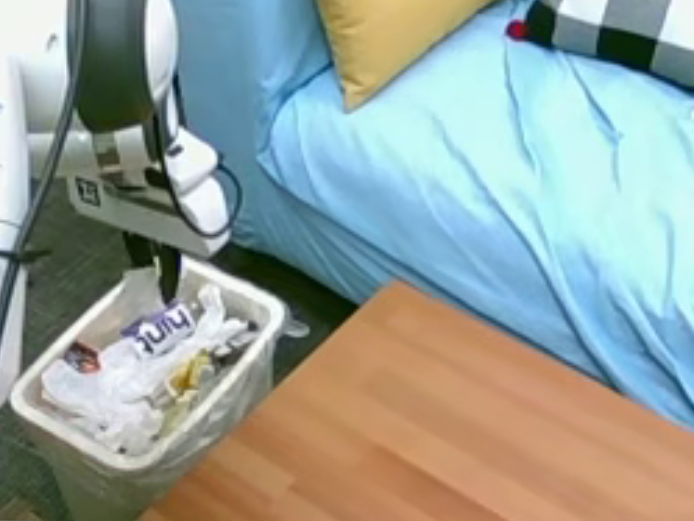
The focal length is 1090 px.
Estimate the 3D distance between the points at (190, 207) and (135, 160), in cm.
11.3
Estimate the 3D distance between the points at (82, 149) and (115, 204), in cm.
20.2
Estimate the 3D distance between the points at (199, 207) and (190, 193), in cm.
1.6
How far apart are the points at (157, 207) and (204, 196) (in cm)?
6.3
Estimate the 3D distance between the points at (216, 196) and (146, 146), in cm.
14.6
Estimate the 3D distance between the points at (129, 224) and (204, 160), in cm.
13.1
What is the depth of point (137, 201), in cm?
114.5
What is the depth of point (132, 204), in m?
1.15
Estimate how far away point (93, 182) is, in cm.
117.2
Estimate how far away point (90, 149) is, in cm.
96.7
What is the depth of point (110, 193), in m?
1.17
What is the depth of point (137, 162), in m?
0.99
